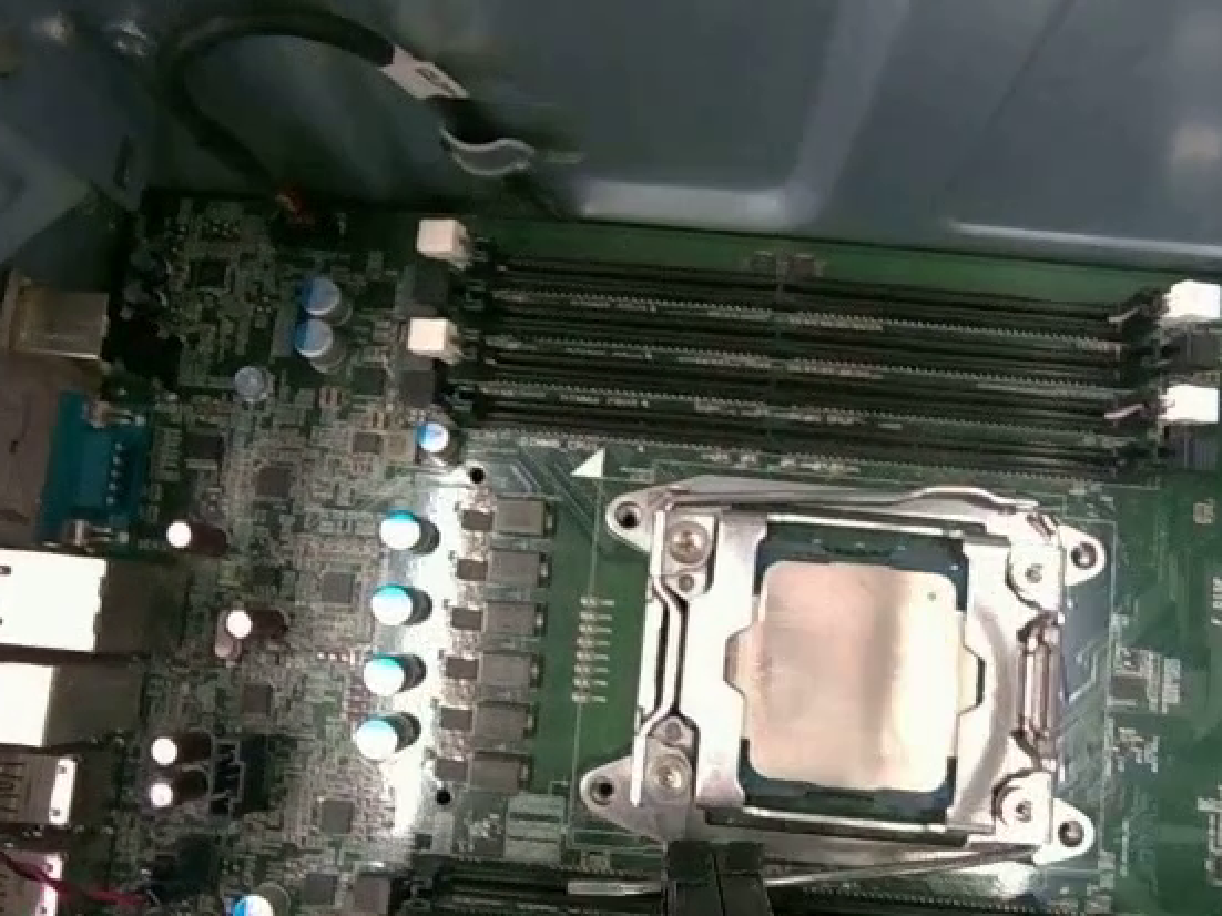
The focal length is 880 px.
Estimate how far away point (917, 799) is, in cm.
17.1
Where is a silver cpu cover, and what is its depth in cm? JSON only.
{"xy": [834, 677], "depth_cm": 17.1}
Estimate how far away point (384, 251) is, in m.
0.19
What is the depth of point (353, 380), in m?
0.18
